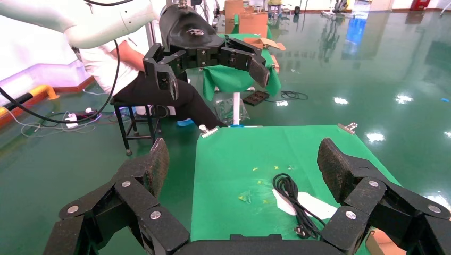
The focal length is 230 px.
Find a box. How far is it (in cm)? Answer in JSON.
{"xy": [252, 20], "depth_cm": 262.3}
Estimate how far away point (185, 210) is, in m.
1.463
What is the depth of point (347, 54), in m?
3.642
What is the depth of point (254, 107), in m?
2.384
